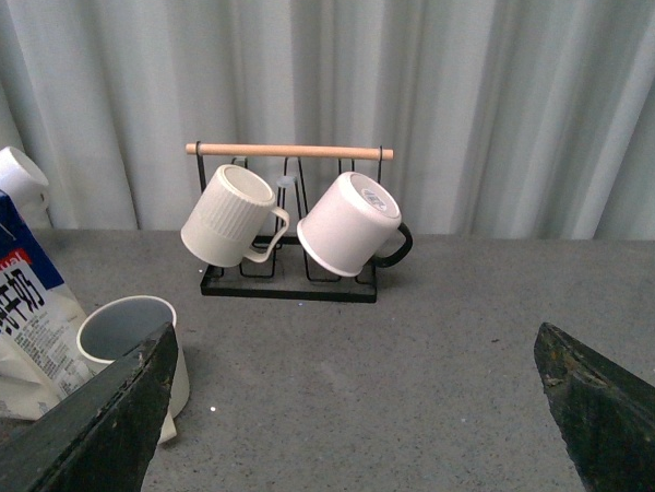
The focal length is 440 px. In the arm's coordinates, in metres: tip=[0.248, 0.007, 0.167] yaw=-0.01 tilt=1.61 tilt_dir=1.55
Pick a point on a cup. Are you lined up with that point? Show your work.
Cup: pixel (356, 217)
Spot straight below the gripper: below the image
Offset right in the image ~ 0.036 m
Offset up in the image ~ 0.335 m
Image right, in the arm's axes = (cos(yaw), sin(yaw)) = (cos(-0.01), sin(-0.01)) = (1.000, -0.010)
Image up, in the arm's axes = (-sin(yaw), cos(yaw)) = (0.010, 1.000)
Move = offset right * image right + offset up * image up = 0.036 * (1.000, -0.010) + 0.335 * (0.010, 1.000) = (0.039, 0.335) m
Target = tip + move = (0.248, 0.007) + (0.039, 0.335) = (0.287, 0.342) m
Distance to move = sqrt(0.039**2 + 0.335**2) = 0.337 m
Lined up (within 0.02 m)? 0.337 >= 0.02, so no
